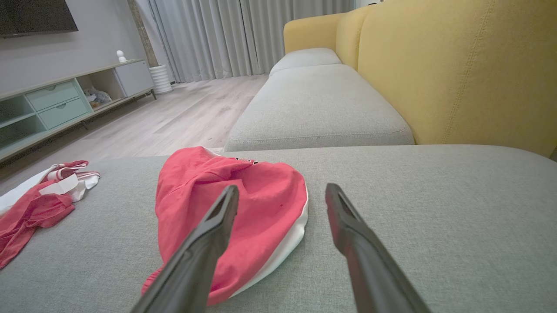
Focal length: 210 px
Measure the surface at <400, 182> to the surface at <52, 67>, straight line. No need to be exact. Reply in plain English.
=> Roughly 298 centimetres in a straight line.
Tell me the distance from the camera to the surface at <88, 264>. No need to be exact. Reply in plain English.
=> The surface at <88, 264> sits about 26 centimetres away.
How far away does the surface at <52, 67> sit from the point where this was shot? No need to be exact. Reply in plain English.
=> Roughly 190 centimetres.
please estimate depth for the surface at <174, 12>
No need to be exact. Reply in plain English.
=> Somewhere near 318 centimetres.
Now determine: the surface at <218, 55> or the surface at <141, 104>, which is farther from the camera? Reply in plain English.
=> It would be the surface at <218, 55>.
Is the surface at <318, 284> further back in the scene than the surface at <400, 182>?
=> No.
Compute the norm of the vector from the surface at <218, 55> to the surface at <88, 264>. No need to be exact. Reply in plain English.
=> Best guess: 387 centimetres.
